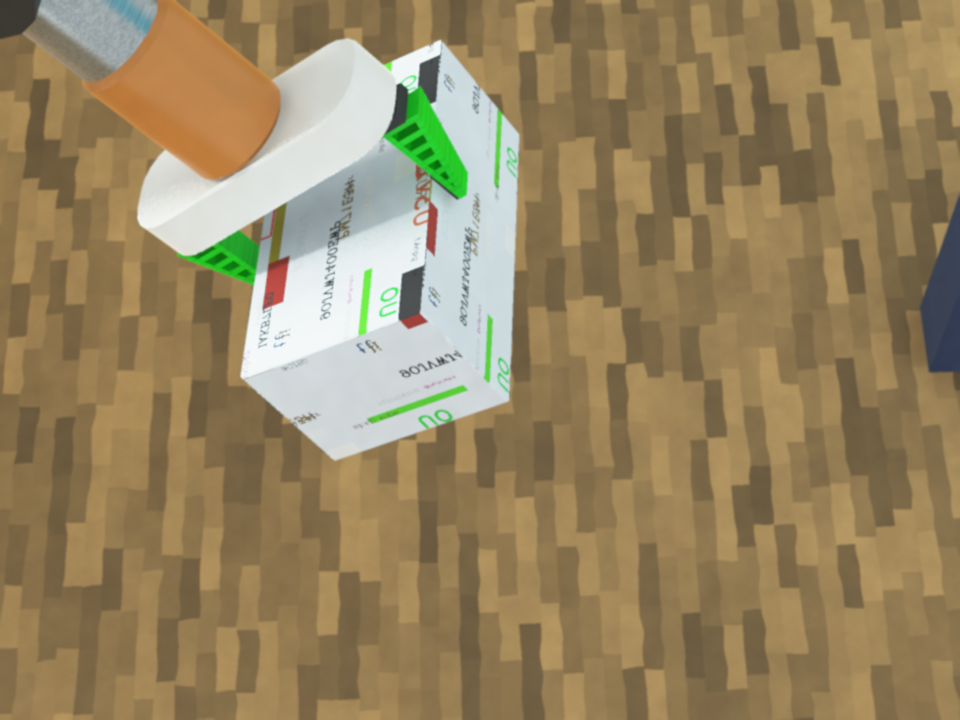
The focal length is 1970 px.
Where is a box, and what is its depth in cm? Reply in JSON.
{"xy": [392, 281], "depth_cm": 79.9}
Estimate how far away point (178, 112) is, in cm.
77.5
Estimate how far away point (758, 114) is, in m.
2.259
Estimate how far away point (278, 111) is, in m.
0.800
